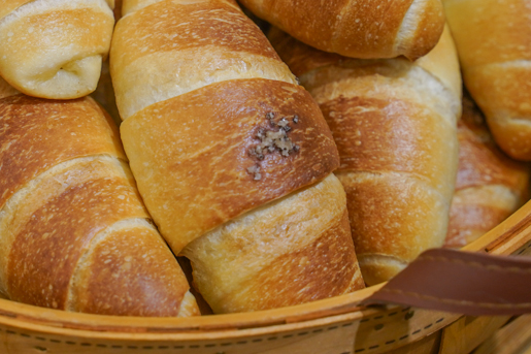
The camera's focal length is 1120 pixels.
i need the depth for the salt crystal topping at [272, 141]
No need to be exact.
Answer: 34 centimetres
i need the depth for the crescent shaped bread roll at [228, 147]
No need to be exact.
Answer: 34 centimetres
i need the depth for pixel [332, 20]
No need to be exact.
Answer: 37 centimetres
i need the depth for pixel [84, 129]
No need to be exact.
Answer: 36 centimetres
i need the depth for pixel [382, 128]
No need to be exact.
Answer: 38 centimetres
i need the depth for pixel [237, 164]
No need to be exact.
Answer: 34 centimetres
